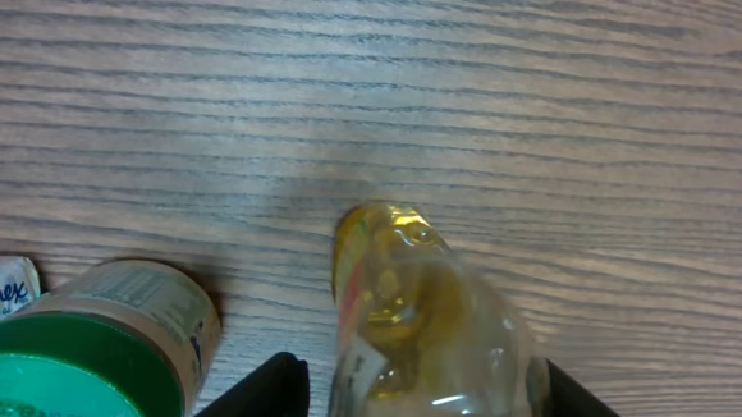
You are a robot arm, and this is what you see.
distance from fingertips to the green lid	82 mm.
